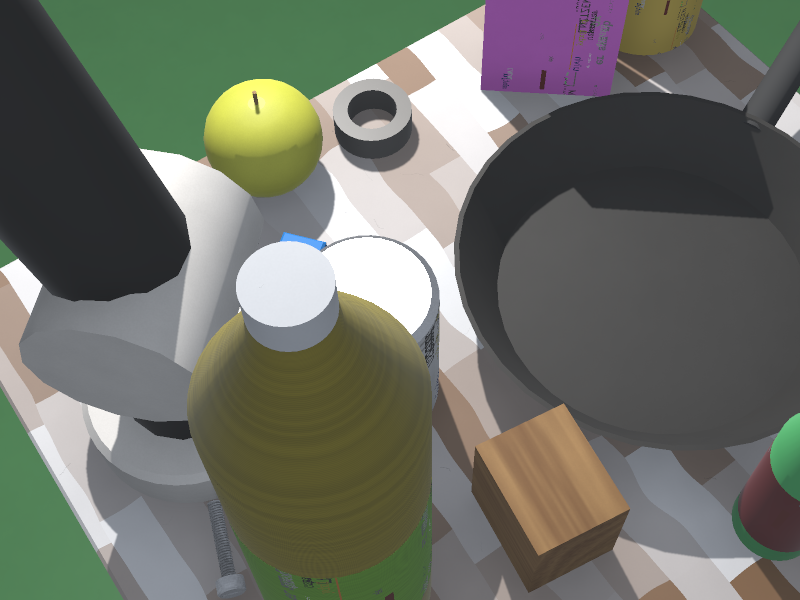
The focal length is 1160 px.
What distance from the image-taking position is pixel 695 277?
702mm

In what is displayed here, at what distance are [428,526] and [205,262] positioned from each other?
6.07 inches

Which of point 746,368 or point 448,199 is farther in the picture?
point 448,199

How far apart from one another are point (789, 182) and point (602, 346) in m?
0.157

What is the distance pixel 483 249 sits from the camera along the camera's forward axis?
0.694m

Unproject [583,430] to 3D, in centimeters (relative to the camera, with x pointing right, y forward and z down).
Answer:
(10.4, 65.8, 7.4)

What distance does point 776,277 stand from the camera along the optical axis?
0.700 metres

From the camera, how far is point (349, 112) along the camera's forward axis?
2.502 ft

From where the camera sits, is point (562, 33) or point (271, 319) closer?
point (271, 319)

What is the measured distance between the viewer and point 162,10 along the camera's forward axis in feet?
6.591

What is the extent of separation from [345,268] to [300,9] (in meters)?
1.505

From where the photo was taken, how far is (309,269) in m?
0.350

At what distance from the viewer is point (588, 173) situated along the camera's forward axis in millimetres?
741

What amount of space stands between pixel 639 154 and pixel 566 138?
5.1 cm

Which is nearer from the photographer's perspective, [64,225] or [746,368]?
[64,225]

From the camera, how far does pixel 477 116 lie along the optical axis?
0.772 meters

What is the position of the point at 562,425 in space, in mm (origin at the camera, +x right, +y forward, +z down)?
(83, 590, 64)
